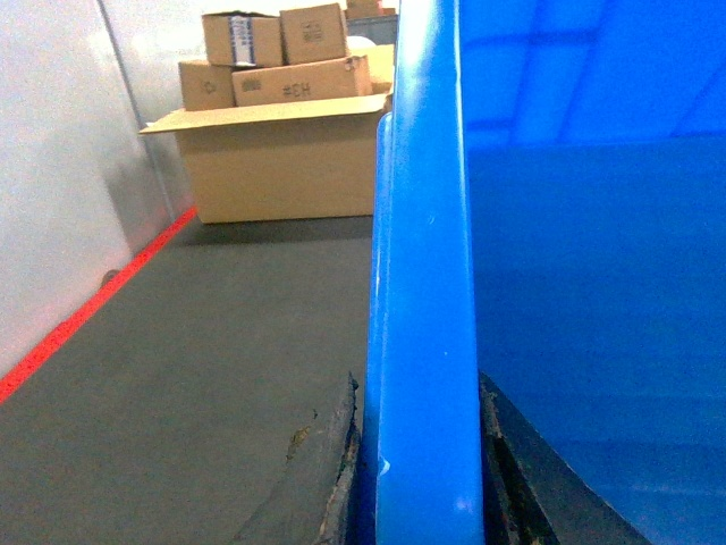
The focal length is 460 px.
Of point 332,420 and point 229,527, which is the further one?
point 229,527

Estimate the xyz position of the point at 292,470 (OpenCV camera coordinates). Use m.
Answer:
(-0.013, 0.030, 0.074)

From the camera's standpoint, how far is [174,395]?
563 millimetres

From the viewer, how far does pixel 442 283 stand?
0.257 ft

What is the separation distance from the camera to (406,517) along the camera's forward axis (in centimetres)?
6.3

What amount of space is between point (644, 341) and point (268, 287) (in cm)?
63.2

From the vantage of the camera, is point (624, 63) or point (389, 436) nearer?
point (389, 436)

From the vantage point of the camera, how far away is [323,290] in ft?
2.487

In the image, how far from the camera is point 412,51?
0.357 ft

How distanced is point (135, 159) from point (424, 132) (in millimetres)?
1095

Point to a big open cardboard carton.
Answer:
(278, 159)

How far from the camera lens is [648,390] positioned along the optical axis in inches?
8.71

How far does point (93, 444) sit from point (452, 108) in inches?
22.25

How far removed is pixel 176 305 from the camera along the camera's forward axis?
75.9cm

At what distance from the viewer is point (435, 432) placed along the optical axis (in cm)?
6.9

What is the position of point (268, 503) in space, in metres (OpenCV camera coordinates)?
(-0.016, 0.033, 0.069)

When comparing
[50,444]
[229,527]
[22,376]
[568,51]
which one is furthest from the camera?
[22,376]

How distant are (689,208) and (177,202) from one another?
1165 mm
